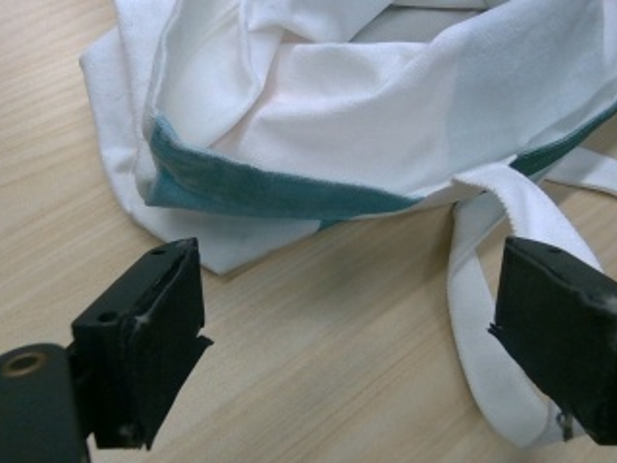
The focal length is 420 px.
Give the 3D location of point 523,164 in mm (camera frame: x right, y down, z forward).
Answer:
(102, -31, 194)

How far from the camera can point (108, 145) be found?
195mm

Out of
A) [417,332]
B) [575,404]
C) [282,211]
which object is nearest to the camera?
[575,404]

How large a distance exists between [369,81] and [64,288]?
6.16 inches

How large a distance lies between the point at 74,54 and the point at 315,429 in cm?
24.3

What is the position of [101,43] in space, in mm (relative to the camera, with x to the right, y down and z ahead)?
(-100, -90, 201)

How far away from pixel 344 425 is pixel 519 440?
64 mm

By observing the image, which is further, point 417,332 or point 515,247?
point 417,332

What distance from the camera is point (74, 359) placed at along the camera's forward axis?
0.216 feet

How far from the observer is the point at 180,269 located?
0.279 feet

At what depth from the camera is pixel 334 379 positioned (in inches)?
6.37

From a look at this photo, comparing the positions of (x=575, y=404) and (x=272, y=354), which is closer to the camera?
(x=575, y=404)

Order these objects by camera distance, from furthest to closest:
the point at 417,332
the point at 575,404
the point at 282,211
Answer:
1. the point at 417,332
2. the point at 282,211
3. the point at 575,404

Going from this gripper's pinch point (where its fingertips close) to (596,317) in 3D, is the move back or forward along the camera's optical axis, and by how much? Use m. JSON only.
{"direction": "back", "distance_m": 0.043}

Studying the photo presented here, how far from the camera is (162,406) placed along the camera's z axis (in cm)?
7.6

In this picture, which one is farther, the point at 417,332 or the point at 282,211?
the point at 417,332

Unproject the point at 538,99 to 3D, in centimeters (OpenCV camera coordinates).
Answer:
(10.7, -6.2, 19.1)

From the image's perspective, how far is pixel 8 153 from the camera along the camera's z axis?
0.687 ft

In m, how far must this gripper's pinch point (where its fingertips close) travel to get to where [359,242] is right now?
0.081

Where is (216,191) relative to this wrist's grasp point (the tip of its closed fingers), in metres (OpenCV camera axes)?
(-0.043, -0.020, 0.028)

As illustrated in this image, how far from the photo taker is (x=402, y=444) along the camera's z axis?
0.151 m

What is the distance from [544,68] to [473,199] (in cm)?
6.6

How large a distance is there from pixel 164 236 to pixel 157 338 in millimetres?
119

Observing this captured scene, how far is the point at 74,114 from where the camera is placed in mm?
223

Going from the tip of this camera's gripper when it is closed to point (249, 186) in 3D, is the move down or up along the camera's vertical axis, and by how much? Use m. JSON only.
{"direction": "up", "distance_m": 0.021}

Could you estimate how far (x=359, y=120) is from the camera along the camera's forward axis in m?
0.173

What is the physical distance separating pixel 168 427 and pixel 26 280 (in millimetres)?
89
